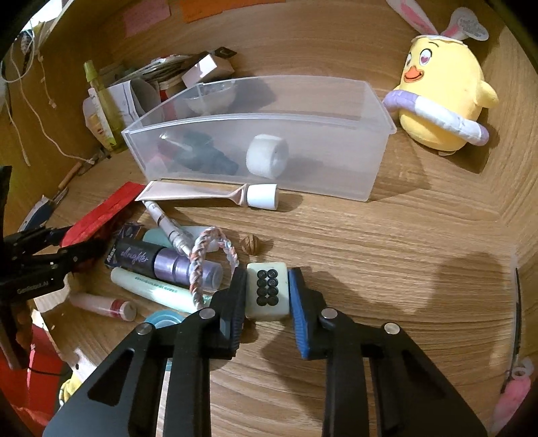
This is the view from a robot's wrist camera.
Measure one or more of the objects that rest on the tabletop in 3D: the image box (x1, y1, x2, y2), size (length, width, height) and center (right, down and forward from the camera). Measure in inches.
- white squeeze tube: [143, 201, 194, 257], [3.8, 0.5, 1.1], [-3.3, 0.3, 6.2] in

